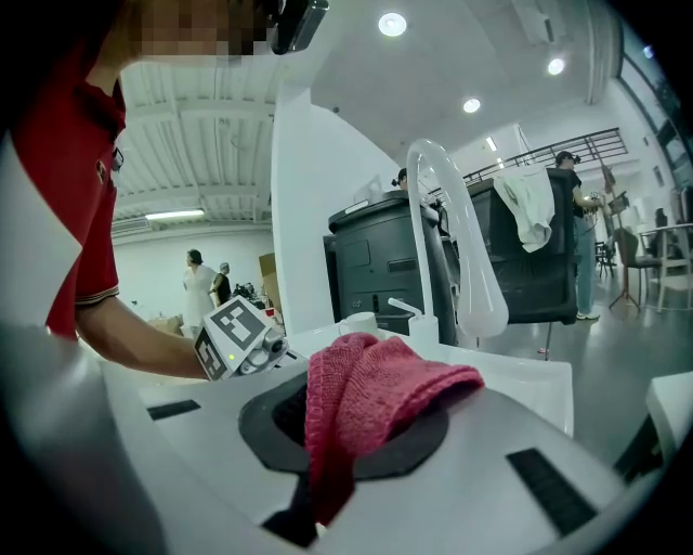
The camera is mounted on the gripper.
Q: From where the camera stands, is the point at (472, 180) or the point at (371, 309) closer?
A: The point at (371, 309) sits closer.
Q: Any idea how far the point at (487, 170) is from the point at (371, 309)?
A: 17.4ft
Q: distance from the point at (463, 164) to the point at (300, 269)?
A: Around 18.4ft.
